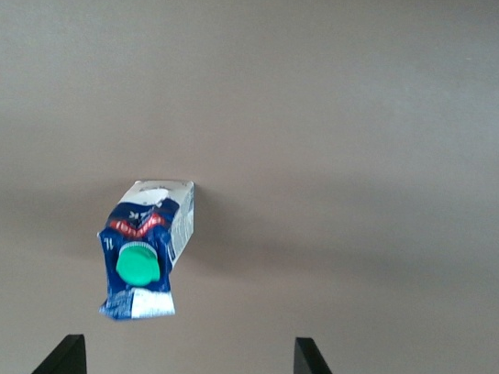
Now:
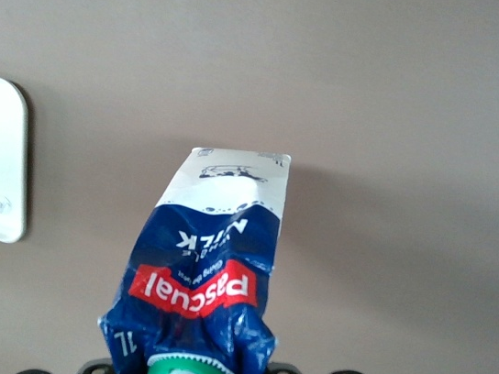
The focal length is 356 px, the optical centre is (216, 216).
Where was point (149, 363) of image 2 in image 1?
moved
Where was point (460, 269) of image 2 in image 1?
[251, 238]
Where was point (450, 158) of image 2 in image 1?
[225, 153]
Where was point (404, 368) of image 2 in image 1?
[230, 325]
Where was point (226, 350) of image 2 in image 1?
moved
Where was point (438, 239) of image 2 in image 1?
[231, 217]
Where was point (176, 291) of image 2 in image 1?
moved
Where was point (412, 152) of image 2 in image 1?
[197, 151]
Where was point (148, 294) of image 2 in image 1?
moved
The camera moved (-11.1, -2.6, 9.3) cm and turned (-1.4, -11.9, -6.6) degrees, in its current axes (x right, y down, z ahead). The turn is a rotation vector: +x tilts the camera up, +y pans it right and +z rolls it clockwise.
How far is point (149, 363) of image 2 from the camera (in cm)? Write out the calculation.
Match in image 1: it moved, so can't triangulate
Estimated depth ≈ 12.4 cm
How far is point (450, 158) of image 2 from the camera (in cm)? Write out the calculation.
Match in image 1: (225, 153)
Lens distortion: small
With the camera's turn undone = (225, 153) rotated by (1.4, 11.9, 6.6) degrees = (309, 148)
Parallax in x = 309 - 450 = -141 px
Pixels from centre = 309 - 216 = 93 px
Depth = (focal length · move right - pixels from centre · move ahead) / parallax = (356 · (-11.1) - 93 · 9.3) / (-141) = (-3951.6 - 864.9) / (-141) = -4816.5 / (-141) = 34.2 cm
